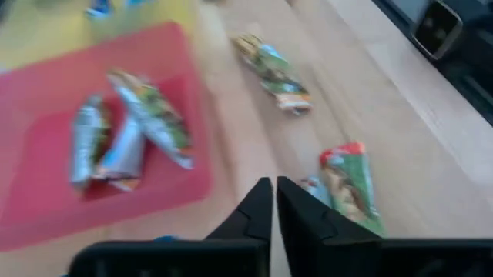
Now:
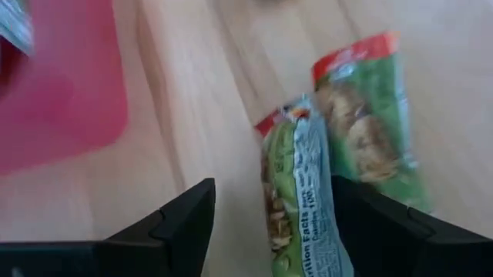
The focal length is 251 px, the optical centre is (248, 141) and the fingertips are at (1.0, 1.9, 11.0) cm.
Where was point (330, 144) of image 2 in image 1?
[331, 199]
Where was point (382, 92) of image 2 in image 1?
[357, 173]
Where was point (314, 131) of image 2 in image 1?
[317, 194]
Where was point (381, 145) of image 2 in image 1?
[357, 201]
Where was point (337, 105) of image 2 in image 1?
[333, 178]
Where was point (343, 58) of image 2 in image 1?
[336, 155]
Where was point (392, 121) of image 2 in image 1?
[363, 189]
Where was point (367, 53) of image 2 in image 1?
[349, 153]
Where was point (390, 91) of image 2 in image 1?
[361, 173]
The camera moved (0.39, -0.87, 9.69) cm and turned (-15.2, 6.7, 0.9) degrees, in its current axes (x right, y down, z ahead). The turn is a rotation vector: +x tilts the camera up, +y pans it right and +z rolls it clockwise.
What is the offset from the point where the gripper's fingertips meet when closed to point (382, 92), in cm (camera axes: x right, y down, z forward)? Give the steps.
Match in image 1: (357, 173)
Lens distortion: small
Without the rotation = (357, 173) rotated by (15.2, -6.7, -0.9) degrees = (324, 105)
Parallax in x = 324 − 382 = -58 px
Pixels from centre = 324 − 248 = 76 px
Depth = (focal length × move right − pixels from centre × move ahead) / parallax = (251 × 0.39 − 76 × 9.69) / (-58) = (97.89 − 736.44) / (-58) = -638.55 / (-58) = 11.0 cm
Right of the camera = (x − centre x) × depth / focal length = (382 − 248) × 11.0 / 251 = 5.9 cm
Down from the camera = (y − centre y) × depth / focal length = (92 − 141) × 11.0 / 251 = -2.1 cm
Offset = (right, down, depth) − fingertips = (5.9, -2.1, 11.0) − (1.0, 1.9, 11.0) = (4.9, -4.0, 0.0) cm
Would the fingertips close on that exact spot? no
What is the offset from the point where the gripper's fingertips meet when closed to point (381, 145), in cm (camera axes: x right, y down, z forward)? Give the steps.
Match in image 1: (357, 201)
Lens distortion: small
Without the rotation = (357, 201) rotated by (15.2, -6.7, -0.9) degrees = (322, 131)
Parallax in x = 322 − 381 = -59 px
Pixels from centre = 322 − 248 = 74 px
Depth = (focal length × move right − pixels from centre × move ahead) / parallax = (251 × 0.39 − 74 × 9.69) / (-59) = (97.89 − 717.06) / (-59) = -619.17 / (-59) = 10.5 cm
Right of the camera = (x − centre x) × depth / focal length = (381 − 248) × 10.5 / 251 = 5.6 cm
Down from the camera = (y − centre y) × depth / focal length = (145 − 141) × 10.5 / 251 = 0.2 cm
Offset = (right, down, depth) − fingertips = (5.6, 0.2, 10.5) − (1.0, 1.9, 11.0) = (4.6, -1.7, -0.5) cm
Would the fingertips close on that exact spot? maybe
